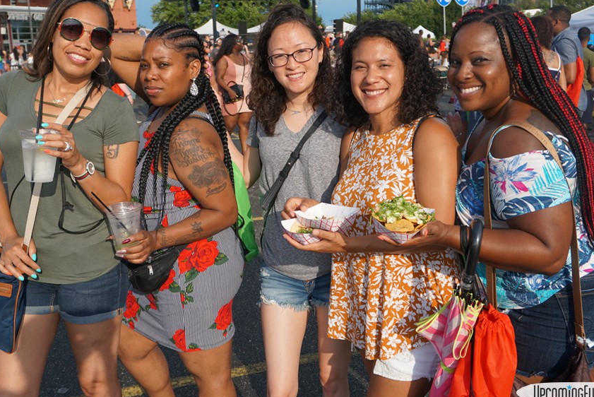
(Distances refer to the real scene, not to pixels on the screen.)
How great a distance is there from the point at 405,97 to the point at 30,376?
6.14ft

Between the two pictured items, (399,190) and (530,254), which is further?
(399,190)

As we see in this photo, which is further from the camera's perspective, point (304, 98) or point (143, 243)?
point (304, 98)

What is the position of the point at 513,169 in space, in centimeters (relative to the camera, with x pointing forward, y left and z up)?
(175, -66, 9)

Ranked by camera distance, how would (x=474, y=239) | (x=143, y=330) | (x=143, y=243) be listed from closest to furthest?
1. (x=474, y=239)
2. (x=143, y=243)
3. (x=143, y=330)

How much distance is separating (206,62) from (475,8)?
1231 mm

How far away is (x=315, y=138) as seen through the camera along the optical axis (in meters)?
2.59

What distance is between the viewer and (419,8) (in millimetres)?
53506

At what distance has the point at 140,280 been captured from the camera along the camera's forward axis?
7.46 feet

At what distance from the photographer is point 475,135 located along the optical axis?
2.10 metres

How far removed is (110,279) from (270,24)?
1.38 meters

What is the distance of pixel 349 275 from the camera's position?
2329 millimetres

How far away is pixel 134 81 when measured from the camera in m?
2.84

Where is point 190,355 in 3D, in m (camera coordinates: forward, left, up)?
(2.44, 0.46, -0.68)

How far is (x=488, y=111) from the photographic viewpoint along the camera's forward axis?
81.7 inches

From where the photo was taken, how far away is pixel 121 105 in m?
2.31

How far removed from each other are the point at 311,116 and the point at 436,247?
0.97m

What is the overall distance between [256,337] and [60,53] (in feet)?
7.94

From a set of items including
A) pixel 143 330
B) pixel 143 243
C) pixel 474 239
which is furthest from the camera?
pixel 143 330

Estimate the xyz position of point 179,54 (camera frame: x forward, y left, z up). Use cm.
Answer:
(244, 51, 63)

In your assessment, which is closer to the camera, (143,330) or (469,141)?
(469,141)

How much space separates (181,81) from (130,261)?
2.73ft

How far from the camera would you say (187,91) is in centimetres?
251
